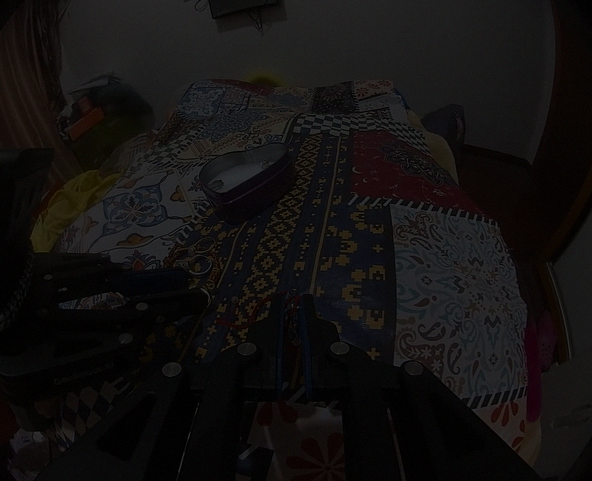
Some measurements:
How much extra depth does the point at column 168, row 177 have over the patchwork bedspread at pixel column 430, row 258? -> 15.2cm
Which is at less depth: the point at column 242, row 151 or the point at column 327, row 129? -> The point at column 242, row 151
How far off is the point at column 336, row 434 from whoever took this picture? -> 9.0cm
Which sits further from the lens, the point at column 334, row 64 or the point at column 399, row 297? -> The point at column 334, row 64
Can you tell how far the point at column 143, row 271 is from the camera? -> 14.1cm
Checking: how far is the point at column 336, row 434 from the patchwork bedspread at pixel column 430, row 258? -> 12.9cm
